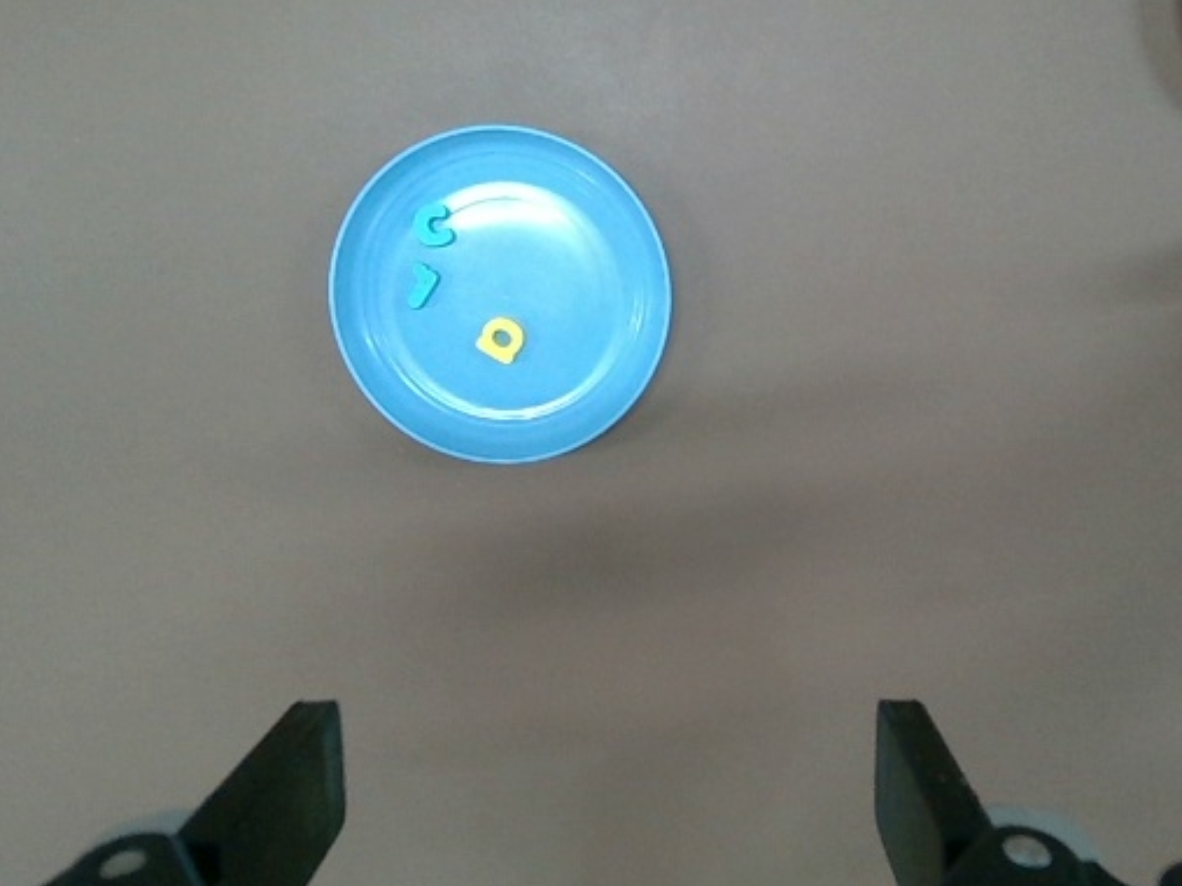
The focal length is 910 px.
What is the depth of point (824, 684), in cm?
61.0
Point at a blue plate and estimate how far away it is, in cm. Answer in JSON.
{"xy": [500, 264], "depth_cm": 54.4}
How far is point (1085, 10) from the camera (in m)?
0.541
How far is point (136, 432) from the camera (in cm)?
55.4
